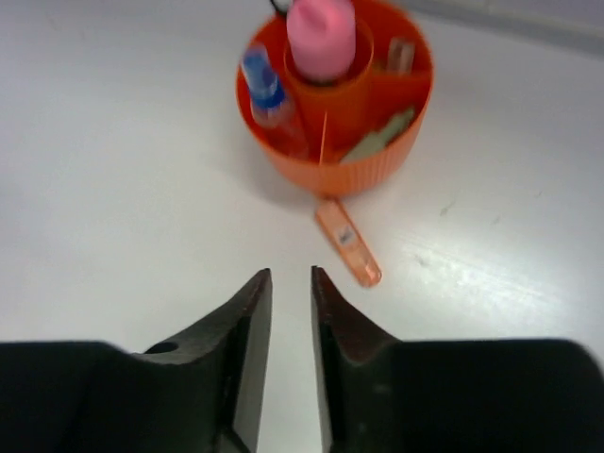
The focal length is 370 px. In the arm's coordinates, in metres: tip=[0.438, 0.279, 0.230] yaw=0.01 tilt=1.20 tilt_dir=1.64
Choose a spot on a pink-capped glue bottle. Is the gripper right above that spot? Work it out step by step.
Pink-capped glue bottle: at (321, 38)
Where the gripper would land: (332, 318)
Offset right in the picture ~ 0.013 m (as if seen from straight overhead; perspective puts the point's pixel left of the landing spot)
Offset up in the picture ~ 0.150 m
Picture right, in the arm's axes = (cos(yaw), sin(yaw)) = (cos(0.01), sin(0.01)) = (1.000, 0.010)
Picture up, in the arm's axes = (-sin(yaw), cos(yaw)) = (-0.010, 1.000)
Move = offset right * picture right + offset up * picture up = 0.013 * (1.000, 0.010) + 0.150 * (-0.010, 1.000) = (0.011, 0.150) m
Goal = tip + move = (0.438, 0.279) + (0.011, 0.150) = (0.449, 0.429) m
Distance to move = sqrt(0.011**2 + 0.150**2) = 0.150 m
Lined up (within 0.02 m)? 0.150 >= 0.02, so no
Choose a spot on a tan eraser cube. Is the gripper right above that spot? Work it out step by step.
Tan eraser cube: at (401, 55)
Where the gripper would land: (332, 318)
Offset right in the picture ~ 0.069 m
Offset up in the picture ~ 0.186 m
Picture right, in the arm's axes = (cos(yaw), sin(yaw)) = (cos(0.01), sin(0.01)) = (1.000, 0.010)
Picture up, in the arm's axes = (-sin(yaw), cos(yaw)) = (-0.010, 1.000)
Move = offset right * picture right + offset up * picture up = 0.069 * (1.000, 0.010) + 0.186 * (-0.010, 1.000) = (0.067, 0.187) m
Goal = tip + move = (0.438, 0.279) + (0.067, 0.187) = (0.505, 0.466) m
Distance to move = sqrt(0.067**2 + 0.187**2) = 0.199 m
Lined up (within 0.02 m)? 0.199 >= 0.02, so no
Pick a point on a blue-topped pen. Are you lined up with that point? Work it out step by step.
Blue-topped pen: at (260, 77)
Where the gripper would land: (332, 318)
Offset right in the picture ~ -0.026 m
Offset up in the picture ~ 0.132 m
Picture right, in the arm's axes = (cos(yaw), sin(yaw)) = (cos(0.01), sin(0.01)) = (1.000, 0.010)
Picture up, in the arm's axes = (-sin(yaw), cos(yaw)) = (-0.010, 1.000)
Move = offset right * picture right + offset up * picture up = -0.026 * (1.000, 0.010) + 0.132 * (-0.010, 1.000) = (-0.027, 0.132) m
Goal = tip + move = (0.438, 0.279) + (-0.027, 0.132) = (0.411, 0.411) m
Distance to move = sqrt((-0.027)**2 + 0.132**2) = 0.135 m
Lined up (within 0.02 m)? 0.135 >= 0.02, so no
